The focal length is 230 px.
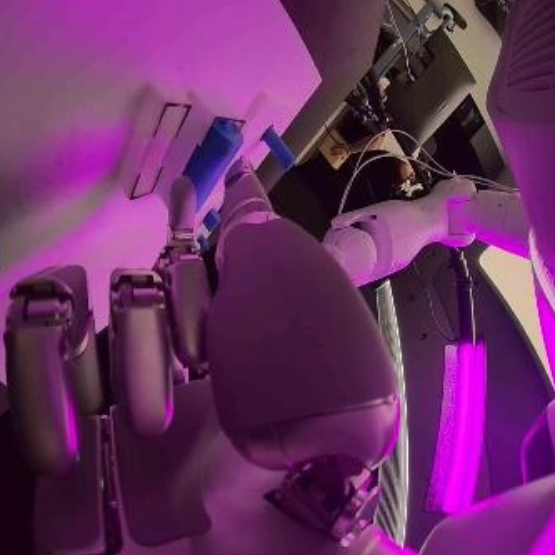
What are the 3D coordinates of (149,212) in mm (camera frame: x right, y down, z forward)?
(-102, -41, 156)

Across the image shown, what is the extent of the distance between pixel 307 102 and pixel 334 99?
0.619ft

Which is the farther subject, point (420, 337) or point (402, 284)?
point (402, 284)

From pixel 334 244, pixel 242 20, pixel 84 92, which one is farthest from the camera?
pixel 334 244

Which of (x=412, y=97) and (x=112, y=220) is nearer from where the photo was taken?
(x=112, y=220)

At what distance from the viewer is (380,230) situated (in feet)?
1.316

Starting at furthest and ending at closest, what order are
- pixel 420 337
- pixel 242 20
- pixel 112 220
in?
pixel 420 337 > pixel 112 220 > pixel 242 20

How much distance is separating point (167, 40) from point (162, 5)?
14mm

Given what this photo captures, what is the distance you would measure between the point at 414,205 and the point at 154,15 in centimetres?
50.0

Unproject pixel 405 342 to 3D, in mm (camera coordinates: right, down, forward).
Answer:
(1469, 601, 2376)

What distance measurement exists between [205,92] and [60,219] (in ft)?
0.328

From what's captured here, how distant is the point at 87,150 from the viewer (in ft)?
0.217

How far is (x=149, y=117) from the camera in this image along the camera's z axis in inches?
3.08

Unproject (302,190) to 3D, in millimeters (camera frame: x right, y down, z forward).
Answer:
(304, -785, 2516)

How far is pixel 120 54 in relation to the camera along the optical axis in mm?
50

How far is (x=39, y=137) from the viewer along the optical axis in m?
0.041

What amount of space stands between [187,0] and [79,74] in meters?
0.048

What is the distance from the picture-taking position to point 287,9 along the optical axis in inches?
4.12

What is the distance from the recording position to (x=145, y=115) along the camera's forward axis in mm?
78

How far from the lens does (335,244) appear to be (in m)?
0.385

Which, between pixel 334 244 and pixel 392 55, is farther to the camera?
pixel 392 55

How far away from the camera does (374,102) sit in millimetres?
649
